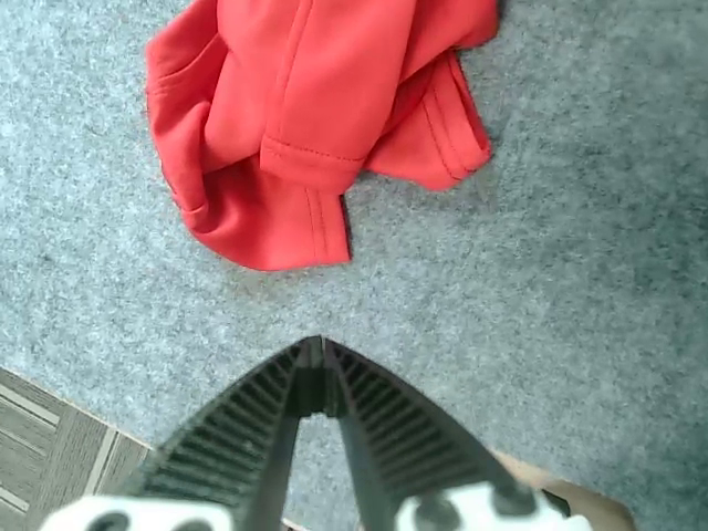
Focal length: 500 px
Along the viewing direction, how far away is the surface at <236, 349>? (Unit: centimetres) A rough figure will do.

28 cm.

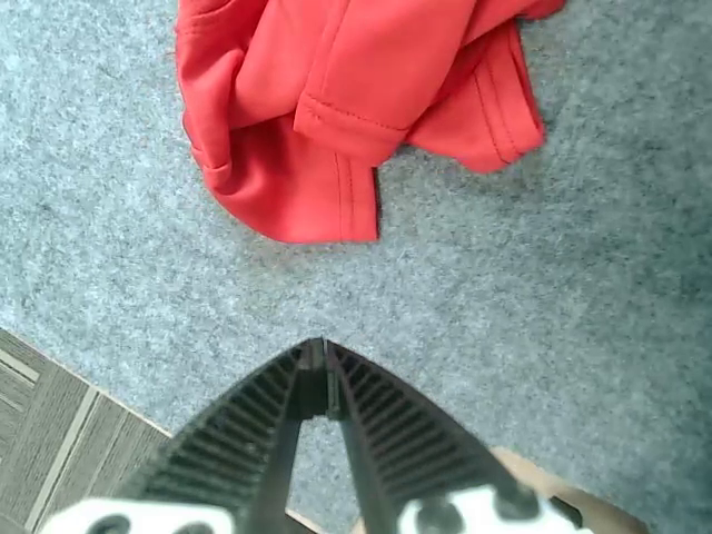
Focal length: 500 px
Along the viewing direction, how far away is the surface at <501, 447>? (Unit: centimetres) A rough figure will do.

24 cm.

